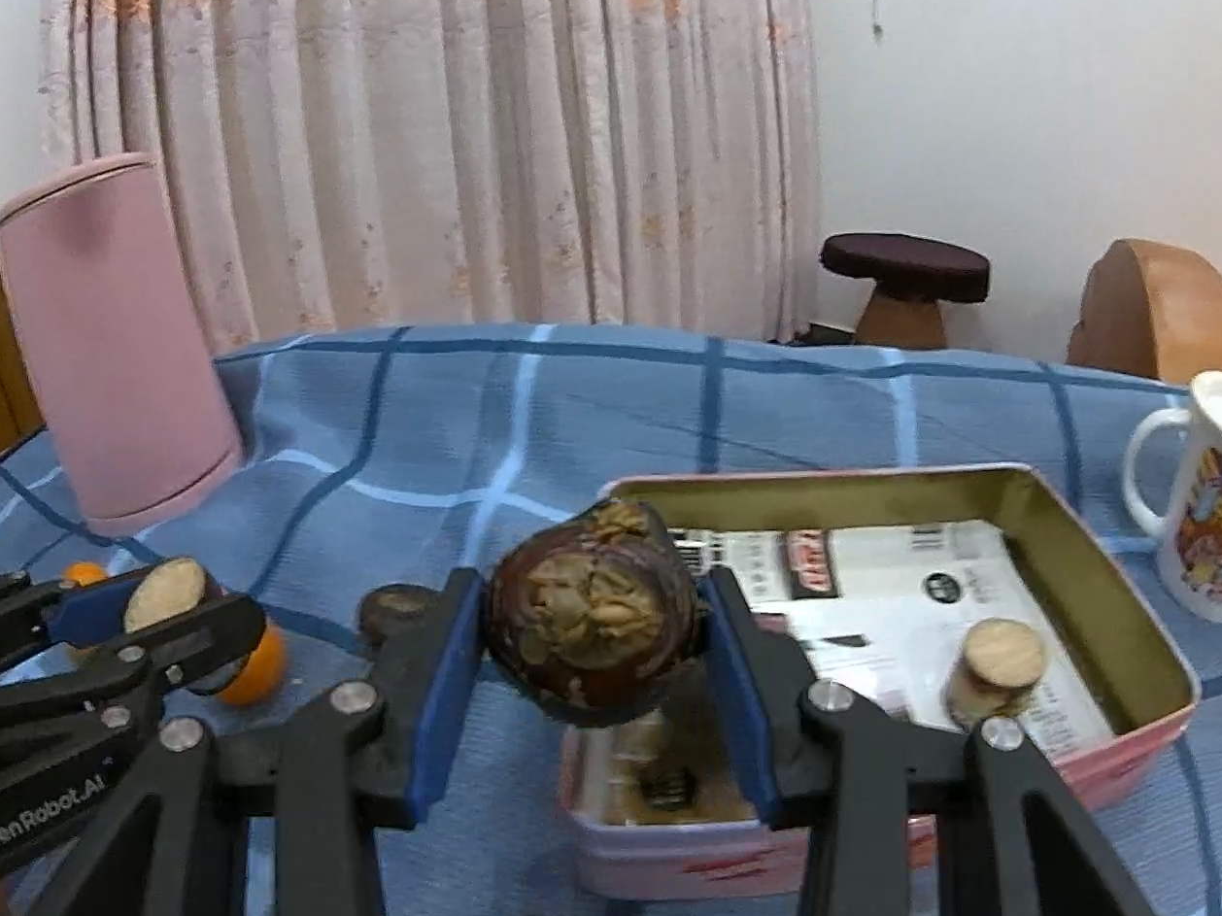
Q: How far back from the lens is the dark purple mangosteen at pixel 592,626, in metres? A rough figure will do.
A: Approx. 0.10 m
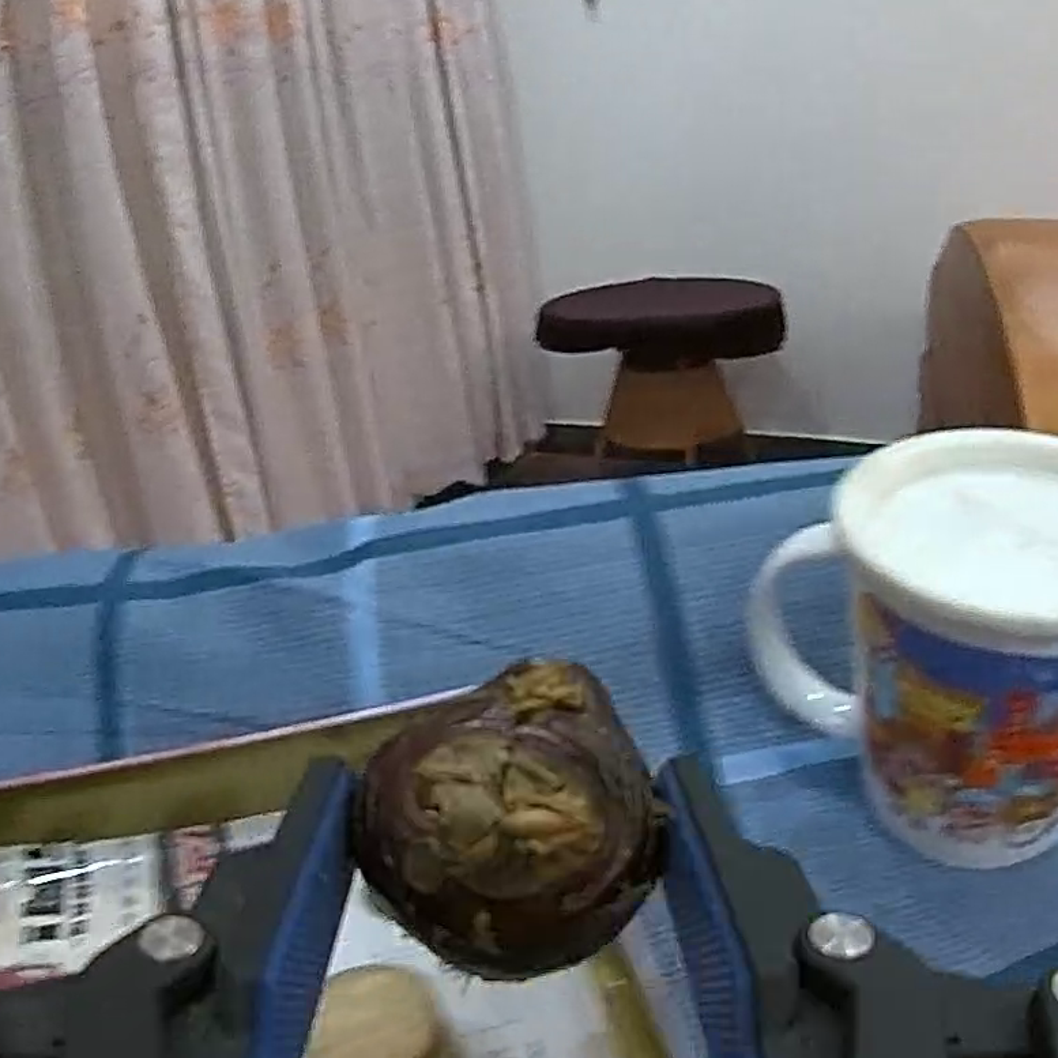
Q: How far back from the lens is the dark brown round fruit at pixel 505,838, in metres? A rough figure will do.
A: Approx. 0.10 m
